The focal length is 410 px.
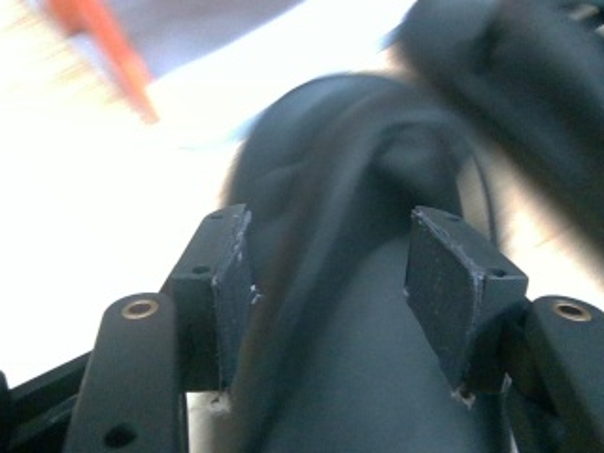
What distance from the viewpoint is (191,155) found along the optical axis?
0.742ft

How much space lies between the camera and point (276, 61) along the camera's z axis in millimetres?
256

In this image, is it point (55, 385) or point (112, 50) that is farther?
point (112, 50)

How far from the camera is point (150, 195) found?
0.697 feet

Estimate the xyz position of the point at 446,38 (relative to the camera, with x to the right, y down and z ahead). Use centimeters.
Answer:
(8.8, -11.4, 25.0)

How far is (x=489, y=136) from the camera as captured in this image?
23.0 cm

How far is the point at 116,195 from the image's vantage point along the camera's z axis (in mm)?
212

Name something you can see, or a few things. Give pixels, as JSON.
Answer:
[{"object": "strap", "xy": [336, 189]}]

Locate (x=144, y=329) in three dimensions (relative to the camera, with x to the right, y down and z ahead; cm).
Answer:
(-2.6, 1.7, 6.6)

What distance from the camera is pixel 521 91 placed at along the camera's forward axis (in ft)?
0.724

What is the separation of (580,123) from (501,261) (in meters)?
0.167

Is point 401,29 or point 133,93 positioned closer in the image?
point 133,93

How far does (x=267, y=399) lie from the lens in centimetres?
15.3

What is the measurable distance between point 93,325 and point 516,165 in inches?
8.84

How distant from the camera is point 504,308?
2.99 inches

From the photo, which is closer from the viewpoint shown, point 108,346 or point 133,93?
point 108,346

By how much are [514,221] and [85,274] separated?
208 mm

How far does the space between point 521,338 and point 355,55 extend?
226 mm
